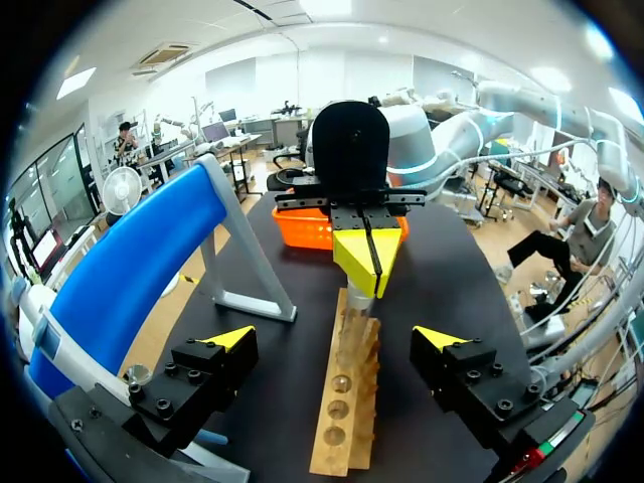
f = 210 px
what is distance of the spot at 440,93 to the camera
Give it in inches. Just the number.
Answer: 43.6
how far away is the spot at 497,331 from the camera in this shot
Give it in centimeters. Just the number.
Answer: 30.8
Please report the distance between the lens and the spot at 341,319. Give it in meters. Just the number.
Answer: 0.258
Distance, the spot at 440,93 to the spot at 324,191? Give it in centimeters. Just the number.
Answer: 167.5
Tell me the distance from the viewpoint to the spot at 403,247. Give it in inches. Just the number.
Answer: 19.8
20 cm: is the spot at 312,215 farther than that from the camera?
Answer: yes
